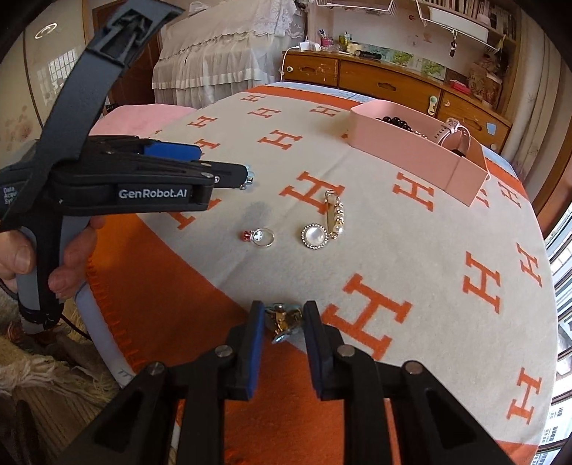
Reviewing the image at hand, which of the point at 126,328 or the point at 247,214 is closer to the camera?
the point at 126,328

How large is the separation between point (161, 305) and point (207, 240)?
60mm

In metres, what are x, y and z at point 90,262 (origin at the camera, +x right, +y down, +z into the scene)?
(-0.180, 0.024, 0.149)

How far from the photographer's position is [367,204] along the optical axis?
188 mm

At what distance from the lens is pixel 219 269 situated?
0.147 meters

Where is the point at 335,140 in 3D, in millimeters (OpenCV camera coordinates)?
(64, -120, 271)

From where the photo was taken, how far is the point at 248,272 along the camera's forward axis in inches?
5.71

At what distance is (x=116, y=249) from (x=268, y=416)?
17.9 centimetres

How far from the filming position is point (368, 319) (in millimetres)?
122

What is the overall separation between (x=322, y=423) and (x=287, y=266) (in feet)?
0.327

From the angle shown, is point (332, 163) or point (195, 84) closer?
point (332, 163)

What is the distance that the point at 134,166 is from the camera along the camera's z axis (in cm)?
8.2

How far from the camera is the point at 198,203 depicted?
0.362 ft

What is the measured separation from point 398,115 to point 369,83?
77.1cm

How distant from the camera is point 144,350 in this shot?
0.106 metres

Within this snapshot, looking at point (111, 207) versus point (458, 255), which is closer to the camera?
point (111, 207)

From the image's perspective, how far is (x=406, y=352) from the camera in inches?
4.15

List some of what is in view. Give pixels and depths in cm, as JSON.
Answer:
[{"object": "pearl safety-pin brooch", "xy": [332, 214], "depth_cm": 17.7}, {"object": "red stone", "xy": [260, 236], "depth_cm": 16.3}, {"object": "pink tray", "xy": [412, 158], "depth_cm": 21.5}]
